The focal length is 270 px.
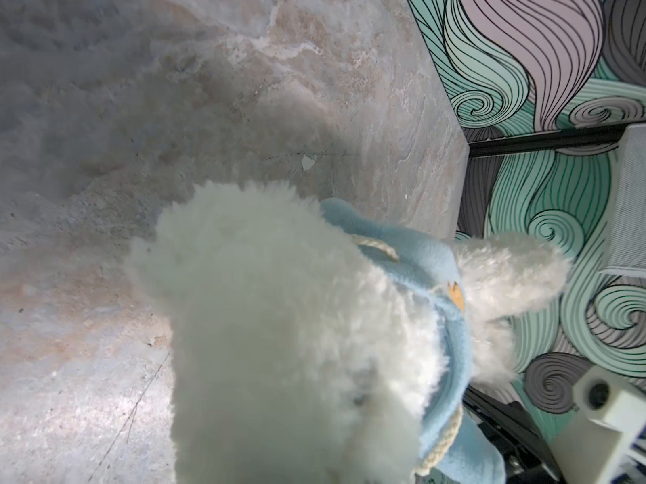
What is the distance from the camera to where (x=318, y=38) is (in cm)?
29.0

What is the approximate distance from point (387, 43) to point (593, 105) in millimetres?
530

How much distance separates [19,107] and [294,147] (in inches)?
7.47

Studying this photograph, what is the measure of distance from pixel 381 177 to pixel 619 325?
0.601 m

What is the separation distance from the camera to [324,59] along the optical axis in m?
0.301

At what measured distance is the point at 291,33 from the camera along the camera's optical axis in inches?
10.37

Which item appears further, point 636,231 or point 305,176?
point 636,231

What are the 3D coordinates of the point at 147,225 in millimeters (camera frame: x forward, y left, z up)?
(182, 119, 10)

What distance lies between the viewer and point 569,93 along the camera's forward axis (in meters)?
0.590

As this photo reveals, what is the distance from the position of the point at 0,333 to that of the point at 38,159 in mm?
87

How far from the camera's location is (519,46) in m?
0.518

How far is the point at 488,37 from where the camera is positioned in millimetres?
514

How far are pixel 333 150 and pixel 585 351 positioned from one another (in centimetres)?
69.0

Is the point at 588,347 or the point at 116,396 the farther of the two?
the point at 588,347

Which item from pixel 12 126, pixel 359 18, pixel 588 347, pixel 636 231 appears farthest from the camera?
pixel 588 347

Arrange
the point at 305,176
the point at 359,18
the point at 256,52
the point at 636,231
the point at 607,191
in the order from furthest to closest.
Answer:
the point at 607,191 > the point at 636,231 > the point at 359,18 > the point at 305,176 > the point at 256,52

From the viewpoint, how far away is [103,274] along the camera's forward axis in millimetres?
166

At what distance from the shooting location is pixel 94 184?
16.0 cm

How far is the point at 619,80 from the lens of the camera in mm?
538

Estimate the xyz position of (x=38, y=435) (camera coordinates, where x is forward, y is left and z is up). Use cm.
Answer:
(14.7, 16.1, -10.2)

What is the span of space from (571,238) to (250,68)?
2.538 feet

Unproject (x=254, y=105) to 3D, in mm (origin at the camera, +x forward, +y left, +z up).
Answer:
(239, 60, 111)

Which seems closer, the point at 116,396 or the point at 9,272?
the point at 9,272
